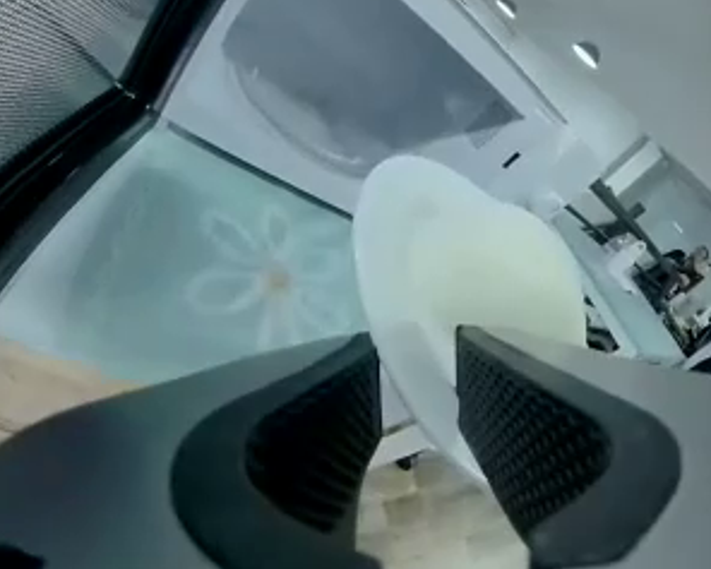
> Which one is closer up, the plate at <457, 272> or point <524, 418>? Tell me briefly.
Of the plate at <457, 272> and point <524, 418>, the lower depth value goes to point <524, 418>.
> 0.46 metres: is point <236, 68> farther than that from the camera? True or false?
False
